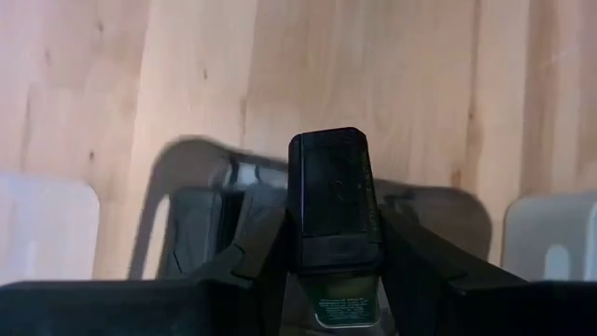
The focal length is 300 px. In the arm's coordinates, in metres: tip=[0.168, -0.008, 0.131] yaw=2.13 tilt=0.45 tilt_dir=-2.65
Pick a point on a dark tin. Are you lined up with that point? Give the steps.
Dark tin: at (328, 182)
Where the gripper would land: (328, 223)
Gap right in the image ~ 0.000 m
Gap up in the image ~ 0.014 m
Image right, in the arm's axes = (cos(yaw), sin(yaw)) = (cos(2.13), sin(2.13)) = (-0.531, 0.848)
Image up, in the arm's axes = (-sin(yaw), cos(yaw)) = (-0.848, -0.531)
Move = gap right * image right + gap up * image up = 0.000 * (-0.531, 0.848) + 0.014 * (-0.848, -0.531) = (-0.012, -0.007) m
Target = tip + move = (0.168, -0.008) + (-0.012, -0.007) = (0.156, -0.015) m
Distance to move = sqrt((-0.012)**2 + (-0.007)**2) = 0.014 m
Lined up (within 0.02 m)? 0.014 < 0.02, so yes
